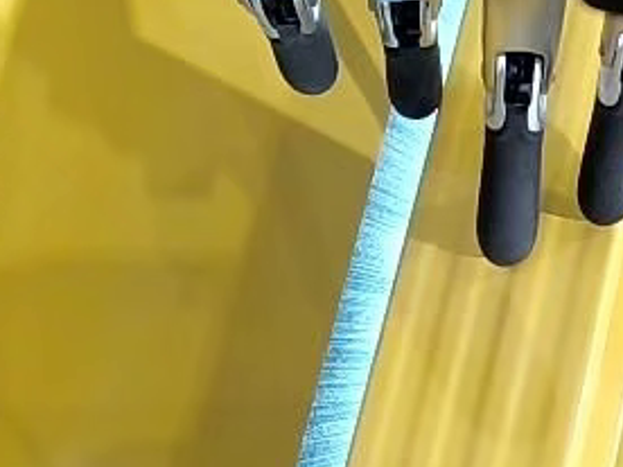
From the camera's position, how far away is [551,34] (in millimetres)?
131

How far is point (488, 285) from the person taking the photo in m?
0.157

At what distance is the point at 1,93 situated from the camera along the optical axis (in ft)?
0.776

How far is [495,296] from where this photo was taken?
0.511 feet

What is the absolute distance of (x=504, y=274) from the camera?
15.6cm

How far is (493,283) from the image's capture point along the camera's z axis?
15.7cm

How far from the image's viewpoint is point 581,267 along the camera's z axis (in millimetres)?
148
